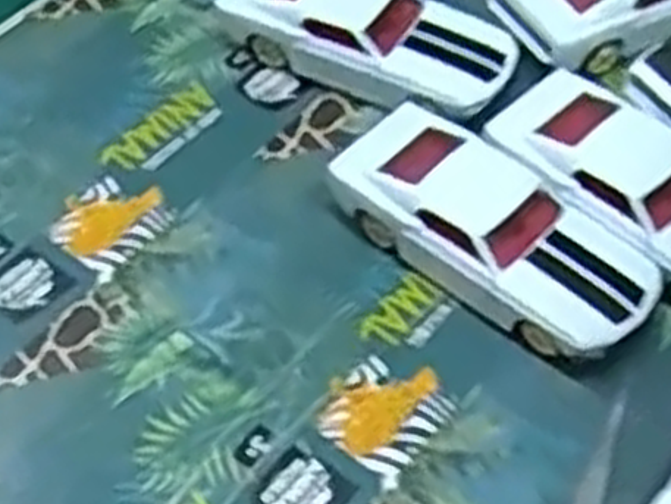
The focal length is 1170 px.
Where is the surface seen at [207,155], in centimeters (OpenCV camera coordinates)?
(-5.4, -4.1, 50.2)

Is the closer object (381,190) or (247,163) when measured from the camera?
(381,190)

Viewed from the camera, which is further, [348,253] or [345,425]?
[348,253]

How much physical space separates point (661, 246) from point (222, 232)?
0.172 m

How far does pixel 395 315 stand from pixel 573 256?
0.231 ft

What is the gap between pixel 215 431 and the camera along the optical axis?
41.6 cm

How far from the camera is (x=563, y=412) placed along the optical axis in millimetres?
418

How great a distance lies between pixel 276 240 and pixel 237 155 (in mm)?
49

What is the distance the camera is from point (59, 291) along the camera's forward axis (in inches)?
17.99

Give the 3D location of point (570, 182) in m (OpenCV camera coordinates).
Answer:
(0.091, -0.027, 0.450)

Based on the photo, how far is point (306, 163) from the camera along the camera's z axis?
500 mm

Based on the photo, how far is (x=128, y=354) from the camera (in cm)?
43.9

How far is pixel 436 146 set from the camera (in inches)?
17.96

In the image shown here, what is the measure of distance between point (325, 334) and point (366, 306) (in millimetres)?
20

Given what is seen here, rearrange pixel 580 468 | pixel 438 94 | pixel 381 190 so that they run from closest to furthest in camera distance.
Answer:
pixel 580 468
pixel 381 190
pixel 438 94

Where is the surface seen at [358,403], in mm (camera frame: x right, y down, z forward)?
(8, 55, 422)

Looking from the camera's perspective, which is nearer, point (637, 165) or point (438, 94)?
point (637, 165)

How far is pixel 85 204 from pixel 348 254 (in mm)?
111

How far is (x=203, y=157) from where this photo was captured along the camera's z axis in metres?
0.500

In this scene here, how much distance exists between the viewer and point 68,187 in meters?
0.490

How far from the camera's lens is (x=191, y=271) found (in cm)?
46.2

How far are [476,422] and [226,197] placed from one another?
144mm

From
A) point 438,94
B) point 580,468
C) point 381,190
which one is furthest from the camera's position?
point 438,94
